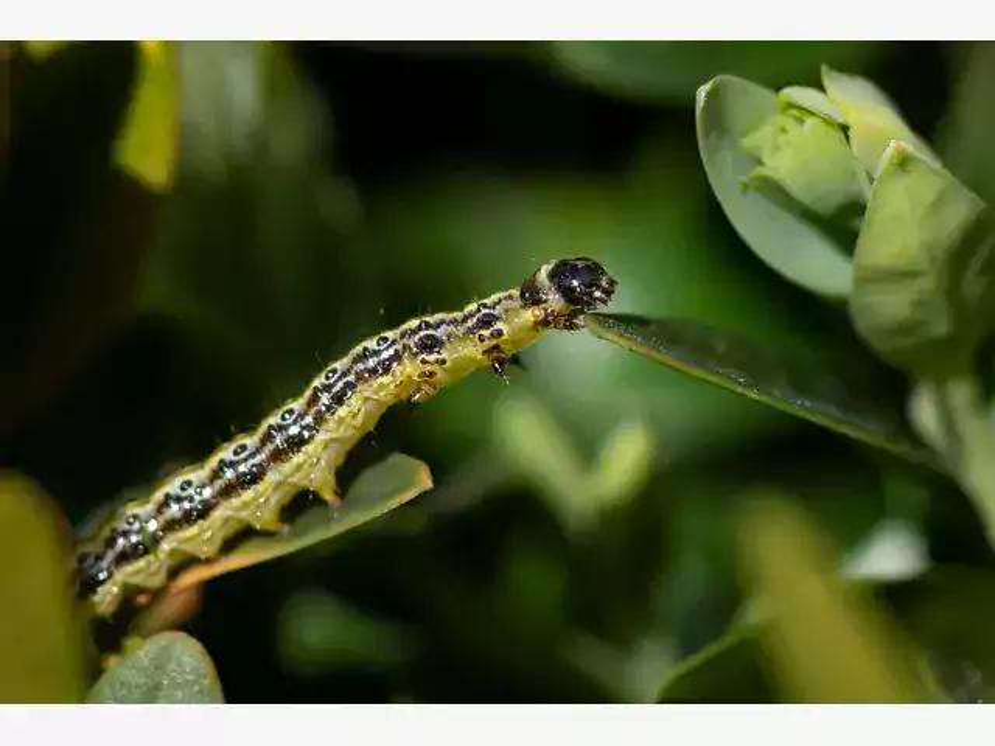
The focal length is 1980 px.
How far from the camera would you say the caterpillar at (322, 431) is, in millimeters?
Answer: Looks like 104 millimeters.
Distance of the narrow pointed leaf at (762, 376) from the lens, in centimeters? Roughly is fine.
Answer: It's 9 centimeters away.
